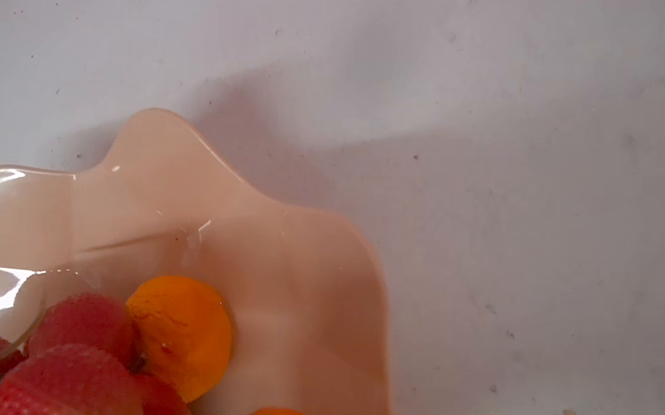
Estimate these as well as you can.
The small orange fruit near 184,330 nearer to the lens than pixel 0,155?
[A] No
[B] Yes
B
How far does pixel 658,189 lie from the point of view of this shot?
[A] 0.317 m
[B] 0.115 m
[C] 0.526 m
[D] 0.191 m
D
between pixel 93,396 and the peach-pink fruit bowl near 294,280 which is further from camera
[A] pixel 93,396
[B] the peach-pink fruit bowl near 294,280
B
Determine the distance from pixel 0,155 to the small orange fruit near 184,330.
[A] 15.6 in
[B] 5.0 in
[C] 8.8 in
C
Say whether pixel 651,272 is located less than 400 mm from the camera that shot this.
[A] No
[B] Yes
B
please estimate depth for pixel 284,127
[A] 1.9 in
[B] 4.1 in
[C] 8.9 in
C
